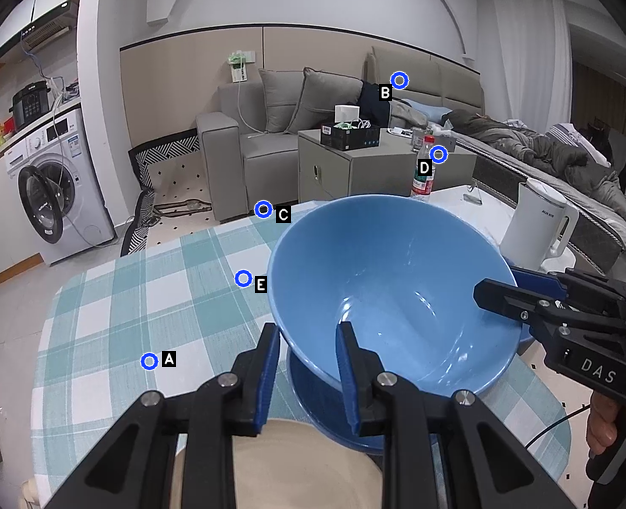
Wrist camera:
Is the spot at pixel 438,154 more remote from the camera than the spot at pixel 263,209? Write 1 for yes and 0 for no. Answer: 0
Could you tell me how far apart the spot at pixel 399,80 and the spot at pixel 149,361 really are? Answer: 100.5 in
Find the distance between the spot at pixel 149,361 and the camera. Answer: 10.5 in
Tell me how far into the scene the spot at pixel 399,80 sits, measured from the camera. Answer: 74.0 in
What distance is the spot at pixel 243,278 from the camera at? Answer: 15.5 in
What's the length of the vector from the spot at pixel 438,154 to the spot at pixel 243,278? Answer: 34.6 in
